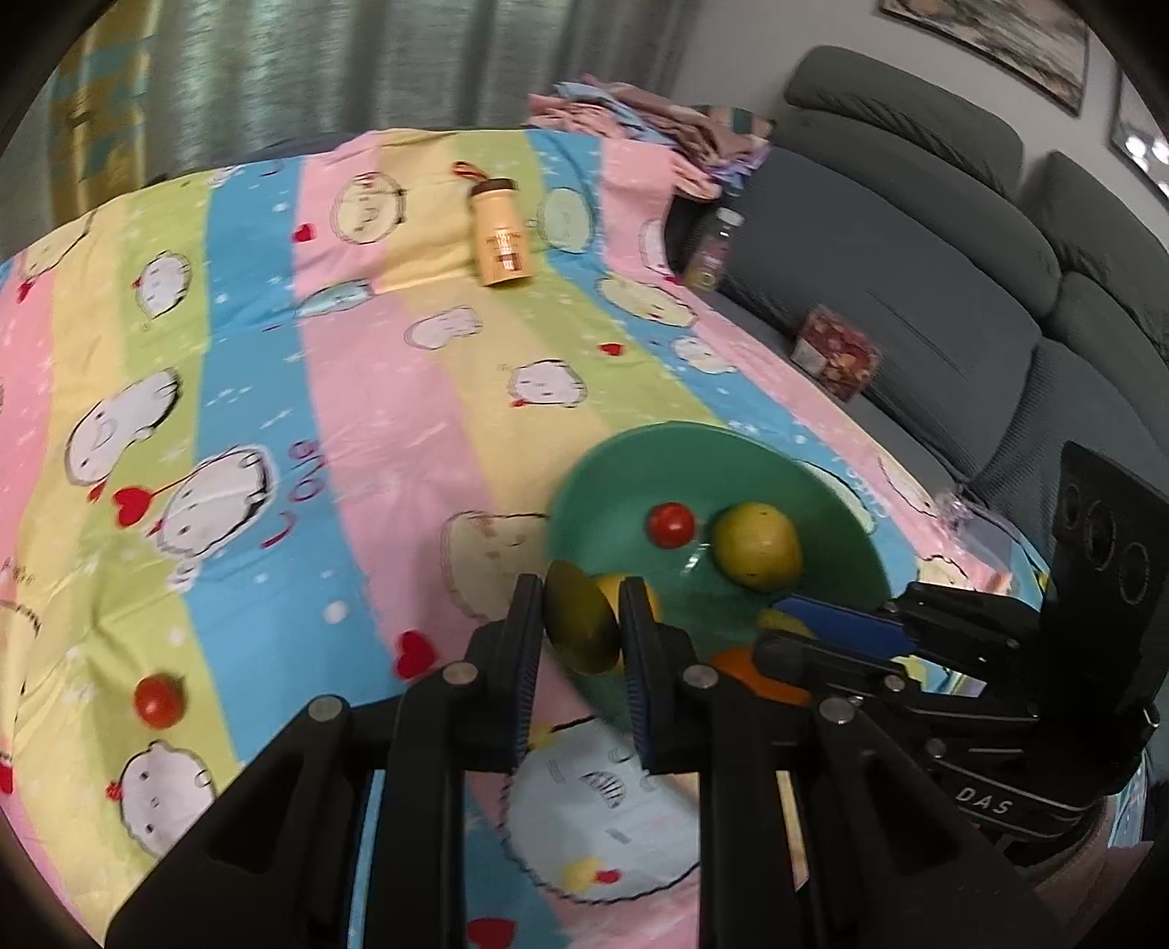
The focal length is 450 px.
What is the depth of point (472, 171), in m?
0.469
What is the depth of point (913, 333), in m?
0.542
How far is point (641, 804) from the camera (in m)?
0.164
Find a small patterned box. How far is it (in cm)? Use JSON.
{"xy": [836, 352], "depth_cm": 56.2}
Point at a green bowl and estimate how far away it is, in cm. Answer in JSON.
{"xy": [836, 509], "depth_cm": 26.4}
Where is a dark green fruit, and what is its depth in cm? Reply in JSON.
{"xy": [580, 633], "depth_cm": 10.8}
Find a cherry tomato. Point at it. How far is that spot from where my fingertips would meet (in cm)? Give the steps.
Where the fingertips would meet: pixel (585, 594), depth ≈ 13.1 cm
Cherry tomato: pixel (670, 523), depth ≈ 29.5 cm
Forward = object depth - fingertip depth = 29.5 - 13.1 = 16.4 cm
Right of the fingertips ≈ 5.6 cm
Down from the fingertips ≈ -0.4 cm
Distance = sqrt(forward^2 + right^2 + down^2) = sqrt(16.4^2 + 5.6^2 + (-0.4)^2) = 17.3 cm
